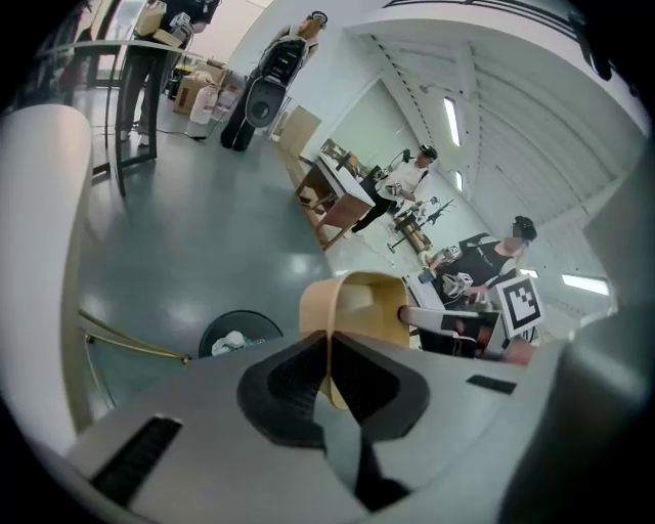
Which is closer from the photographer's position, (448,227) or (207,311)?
(207,311)

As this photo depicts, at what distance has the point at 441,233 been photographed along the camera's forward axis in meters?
4.312

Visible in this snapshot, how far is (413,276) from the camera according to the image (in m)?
0.836

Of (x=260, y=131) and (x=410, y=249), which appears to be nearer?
(x=260, y=131)

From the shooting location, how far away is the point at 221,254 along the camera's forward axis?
0.702 metres

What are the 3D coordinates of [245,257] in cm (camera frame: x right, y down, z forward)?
(-44.9, -0.6, 77.9)

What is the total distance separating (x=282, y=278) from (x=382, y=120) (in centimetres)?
438.1

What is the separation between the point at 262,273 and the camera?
792mm

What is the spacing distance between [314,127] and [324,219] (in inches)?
107.93

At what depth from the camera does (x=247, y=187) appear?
110.8cm

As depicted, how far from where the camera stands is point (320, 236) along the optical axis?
165.6 centimetres

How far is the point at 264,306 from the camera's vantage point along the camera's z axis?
2.289ft

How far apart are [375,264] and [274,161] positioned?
2.100m

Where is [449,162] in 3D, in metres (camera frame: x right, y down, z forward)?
(3.682, -2.913, 3.475)

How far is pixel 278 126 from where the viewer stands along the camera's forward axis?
2.349 metres

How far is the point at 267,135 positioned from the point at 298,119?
0.769m

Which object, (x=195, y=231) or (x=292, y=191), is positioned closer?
(x=195, y=231)

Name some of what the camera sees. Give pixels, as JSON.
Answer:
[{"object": "thin wall", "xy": [331, 348]}]
